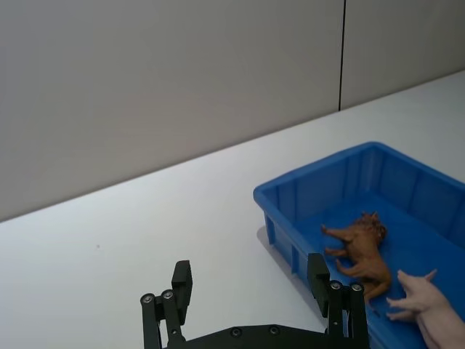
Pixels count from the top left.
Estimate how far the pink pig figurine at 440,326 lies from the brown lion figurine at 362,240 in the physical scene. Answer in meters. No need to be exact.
Approx. 0.09 meters.

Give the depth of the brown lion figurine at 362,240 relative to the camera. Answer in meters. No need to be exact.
Approx. 0.28 meters.

